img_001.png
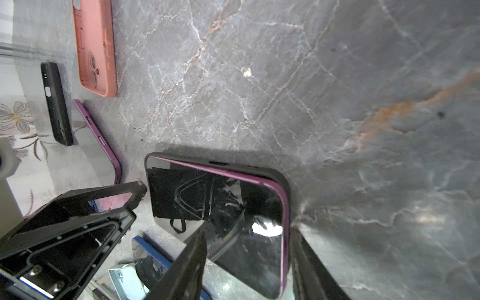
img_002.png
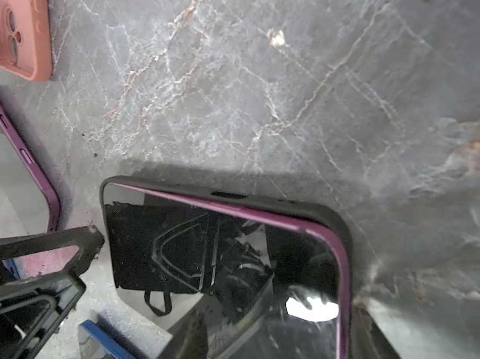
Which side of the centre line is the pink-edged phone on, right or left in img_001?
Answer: left
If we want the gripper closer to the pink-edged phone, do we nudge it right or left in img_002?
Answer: left
